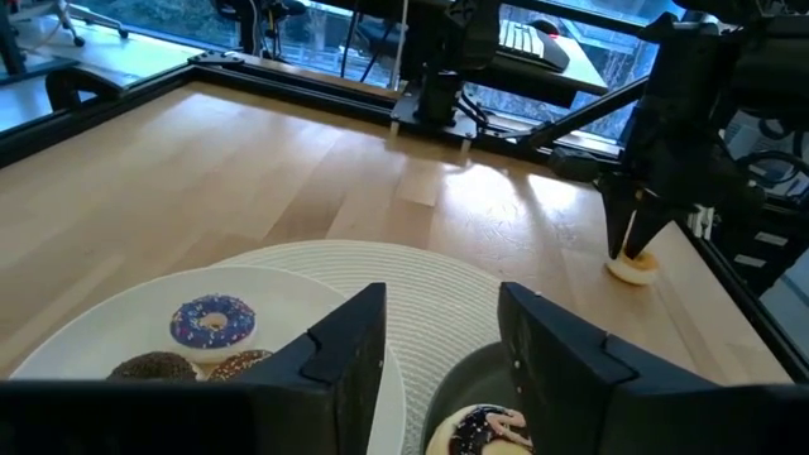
What's the spacing between the jaw tips and the tiny purple donut located at 211,324? No need to be exact.

7 inches

If I want the fingers aimed exactly at the tiny brown donut located at 231,362, how do I shift them without going forward? No need to be exact.

left 4 inches / down 4 inches

What's the along-axis gap between the gripper tips and the tiny brown donut located at 231,362? No need to be exact.

4 inches

